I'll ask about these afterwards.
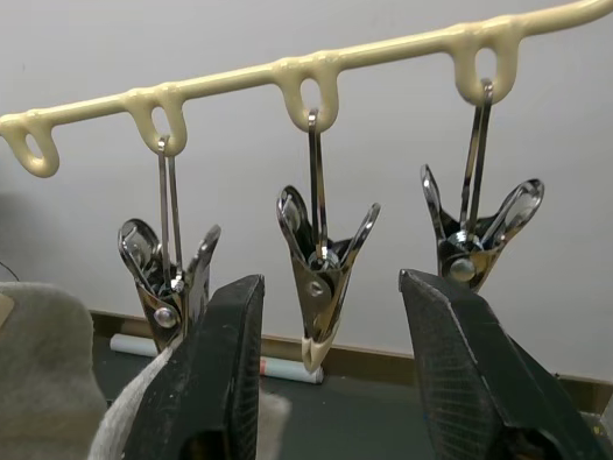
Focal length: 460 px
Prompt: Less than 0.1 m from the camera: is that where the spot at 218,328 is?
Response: Yes

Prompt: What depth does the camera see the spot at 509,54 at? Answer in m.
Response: 0.160

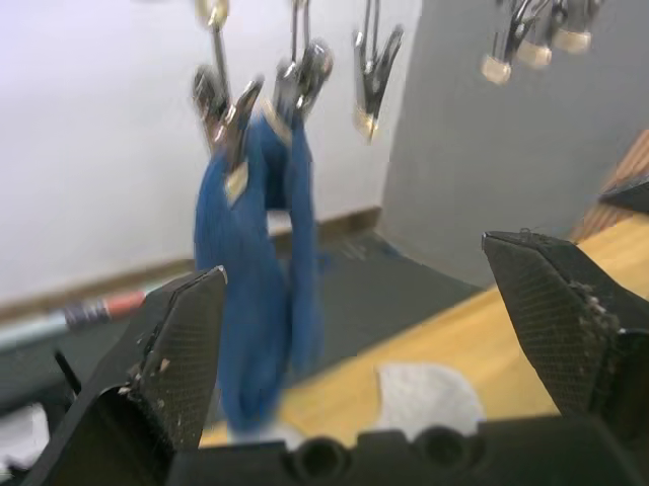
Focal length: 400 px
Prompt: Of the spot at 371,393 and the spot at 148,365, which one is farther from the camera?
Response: spot at 371,393

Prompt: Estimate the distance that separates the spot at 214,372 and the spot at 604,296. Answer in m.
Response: 0.079

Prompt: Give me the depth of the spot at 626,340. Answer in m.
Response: 0.060

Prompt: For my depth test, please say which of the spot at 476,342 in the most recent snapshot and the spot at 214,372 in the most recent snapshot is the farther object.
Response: spot at 476,342 in the most recent snapshot

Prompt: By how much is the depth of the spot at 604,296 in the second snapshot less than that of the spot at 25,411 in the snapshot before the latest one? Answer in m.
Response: 0.103

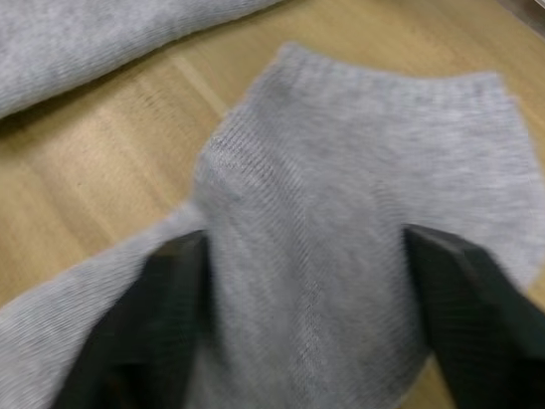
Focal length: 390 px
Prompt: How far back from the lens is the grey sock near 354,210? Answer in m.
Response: 0.104

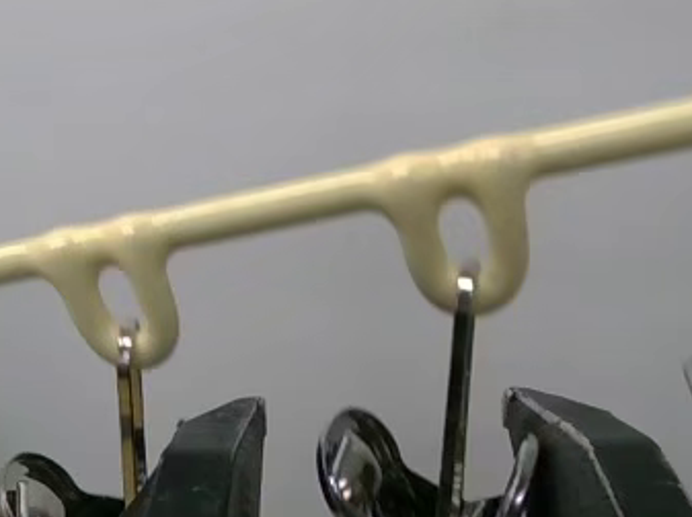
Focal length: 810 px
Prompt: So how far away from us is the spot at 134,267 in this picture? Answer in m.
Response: 0.131

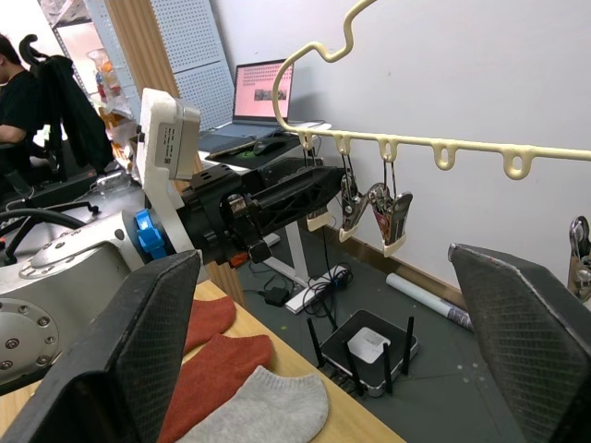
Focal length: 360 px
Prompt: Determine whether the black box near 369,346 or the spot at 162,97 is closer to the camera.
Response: spot at 162,97

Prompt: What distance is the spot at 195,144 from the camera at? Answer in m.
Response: 0.196

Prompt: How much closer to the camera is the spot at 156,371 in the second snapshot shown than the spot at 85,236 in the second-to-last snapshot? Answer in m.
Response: 0.056

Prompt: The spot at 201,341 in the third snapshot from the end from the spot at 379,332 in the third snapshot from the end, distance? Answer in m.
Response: 0.042

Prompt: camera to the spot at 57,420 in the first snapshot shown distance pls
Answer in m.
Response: 0.176

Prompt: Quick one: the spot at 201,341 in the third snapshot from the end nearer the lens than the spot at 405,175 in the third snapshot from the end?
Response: Yes

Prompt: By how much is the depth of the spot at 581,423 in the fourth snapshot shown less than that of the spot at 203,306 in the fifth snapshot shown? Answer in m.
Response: 0.442

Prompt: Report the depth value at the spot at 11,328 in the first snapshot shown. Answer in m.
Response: 0.167

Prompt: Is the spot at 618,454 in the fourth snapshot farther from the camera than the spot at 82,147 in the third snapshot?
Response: No

